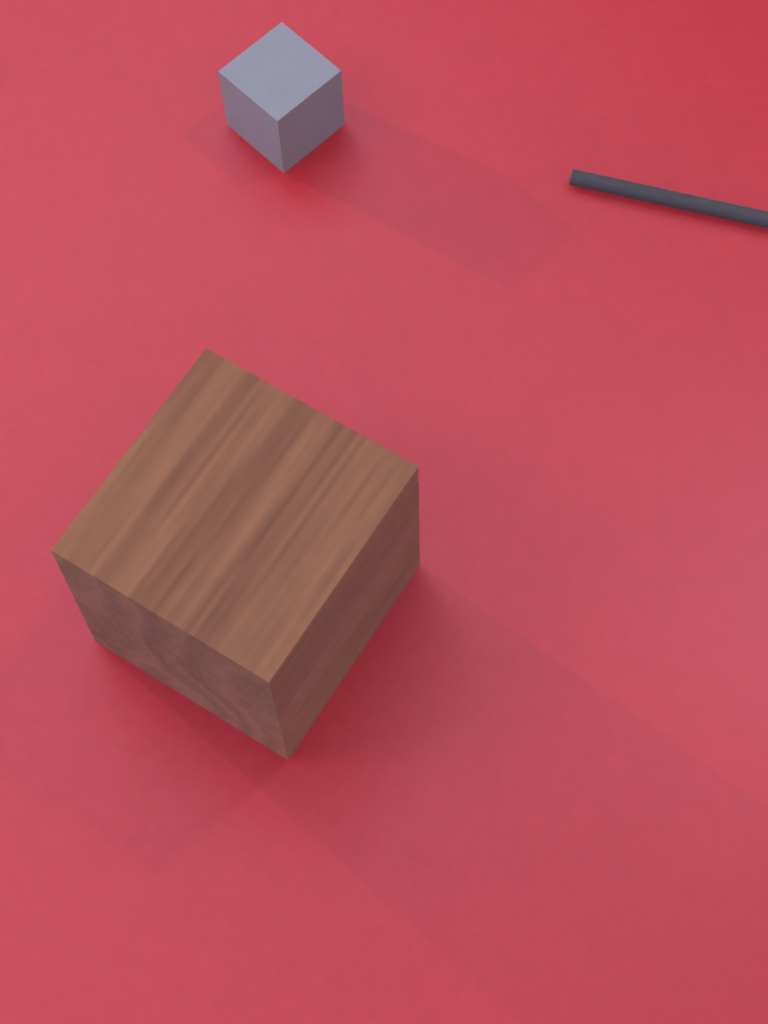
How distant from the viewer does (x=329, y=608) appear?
0.391 meters

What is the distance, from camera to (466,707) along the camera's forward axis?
17.07 inches

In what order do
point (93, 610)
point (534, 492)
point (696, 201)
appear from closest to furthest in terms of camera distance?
point (93, 610)
point (534, 492)
point (696, 201)

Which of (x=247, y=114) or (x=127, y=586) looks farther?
(x=247, y=114)

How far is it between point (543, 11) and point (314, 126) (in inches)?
3.19

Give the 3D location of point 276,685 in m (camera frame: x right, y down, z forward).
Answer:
(-0.023, 0.037, 0.384)

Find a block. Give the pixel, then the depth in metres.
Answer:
[245,550], 0.390 metres

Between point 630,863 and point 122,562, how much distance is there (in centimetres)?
13.7

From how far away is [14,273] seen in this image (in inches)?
19.21

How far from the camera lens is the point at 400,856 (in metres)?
0.419

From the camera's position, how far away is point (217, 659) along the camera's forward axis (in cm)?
38.7

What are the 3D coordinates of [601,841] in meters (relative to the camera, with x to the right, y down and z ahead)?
(0.051, 0.077, 0.419)

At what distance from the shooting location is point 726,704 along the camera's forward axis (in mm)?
432

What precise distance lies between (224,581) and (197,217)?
0.476 ft

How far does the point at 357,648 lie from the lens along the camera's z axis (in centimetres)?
43.4

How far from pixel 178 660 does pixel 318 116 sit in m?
0.168

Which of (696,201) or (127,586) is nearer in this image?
(127,586)

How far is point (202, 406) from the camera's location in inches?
15.95
